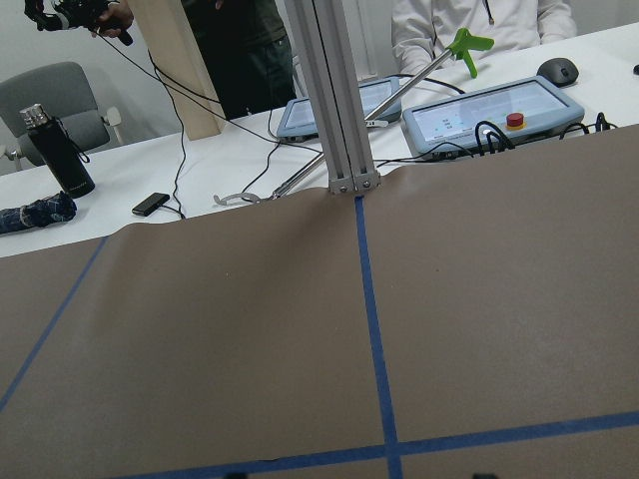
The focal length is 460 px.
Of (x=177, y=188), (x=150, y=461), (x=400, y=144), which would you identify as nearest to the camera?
(x=150, y=461)

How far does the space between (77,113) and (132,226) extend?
6.384 ft

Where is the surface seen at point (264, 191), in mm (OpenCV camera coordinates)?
(-113, -95, 933)

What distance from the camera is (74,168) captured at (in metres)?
1.116

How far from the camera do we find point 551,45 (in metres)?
1.179

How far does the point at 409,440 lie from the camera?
346 mm

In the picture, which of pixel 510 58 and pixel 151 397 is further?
pixel 510 58

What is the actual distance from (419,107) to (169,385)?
2.601ft

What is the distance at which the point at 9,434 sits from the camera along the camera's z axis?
0.447m

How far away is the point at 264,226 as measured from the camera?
0.630 metres

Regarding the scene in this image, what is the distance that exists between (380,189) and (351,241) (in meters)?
0.113

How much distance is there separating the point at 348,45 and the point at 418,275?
0.899 ft

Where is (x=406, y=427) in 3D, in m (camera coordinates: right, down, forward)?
(0.067, 0.146, 0.354)

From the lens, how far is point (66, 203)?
3.424 feet

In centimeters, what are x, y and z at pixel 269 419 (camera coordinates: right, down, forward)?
(-4.3, 15.4, 38.9)

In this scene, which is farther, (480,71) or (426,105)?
(480,71)

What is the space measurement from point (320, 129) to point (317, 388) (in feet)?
1.065

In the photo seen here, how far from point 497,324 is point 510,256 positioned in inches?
3.65

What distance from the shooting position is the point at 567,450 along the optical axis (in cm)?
31.3

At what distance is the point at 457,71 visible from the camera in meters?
1.191

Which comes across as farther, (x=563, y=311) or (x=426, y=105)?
(x=426, y=105)

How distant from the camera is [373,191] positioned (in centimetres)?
62.9

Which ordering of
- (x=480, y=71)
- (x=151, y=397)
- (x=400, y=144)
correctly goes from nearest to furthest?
(x=151, y=397)
(x=400, y=144)
(x=480, y=71)
